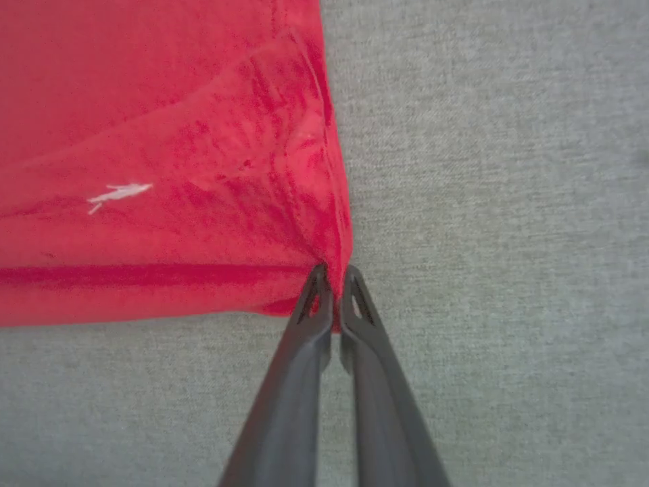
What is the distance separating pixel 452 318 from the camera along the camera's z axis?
0.366 ft

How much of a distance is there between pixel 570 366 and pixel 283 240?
10.2cm

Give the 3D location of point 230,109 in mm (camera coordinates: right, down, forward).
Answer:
(-32, -46, 113)

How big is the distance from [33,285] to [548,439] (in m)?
0.201

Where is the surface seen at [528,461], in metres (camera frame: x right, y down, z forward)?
(0.070, 0.075, 0.112)

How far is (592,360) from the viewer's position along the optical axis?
10.6 centimetres

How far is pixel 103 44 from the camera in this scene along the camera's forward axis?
0.418 ft

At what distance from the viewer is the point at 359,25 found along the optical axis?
11.3 centimetres

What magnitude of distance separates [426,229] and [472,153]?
2.8 centimetres

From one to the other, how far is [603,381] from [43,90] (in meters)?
0.234

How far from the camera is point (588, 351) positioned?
0.348 ft

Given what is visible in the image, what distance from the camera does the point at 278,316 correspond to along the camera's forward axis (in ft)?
0.383

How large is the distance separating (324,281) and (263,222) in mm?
29

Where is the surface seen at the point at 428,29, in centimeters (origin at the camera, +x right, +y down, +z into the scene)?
(3.5, -7.1, 10.9)

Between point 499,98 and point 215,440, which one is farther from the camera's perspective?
point 215,440

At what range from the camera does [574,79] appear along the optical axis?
0.336 feet

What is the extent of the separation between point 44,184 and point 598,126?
7.67 inches

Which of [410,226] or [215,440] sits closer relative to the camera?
[410,226]

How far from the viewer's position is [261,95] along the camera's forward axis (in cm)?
11.1

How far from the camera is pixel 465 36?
0.108m
